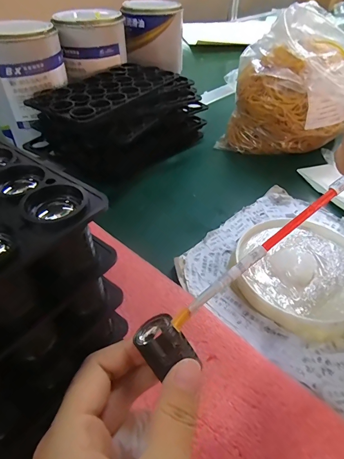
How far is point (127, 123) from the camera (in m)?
0.39
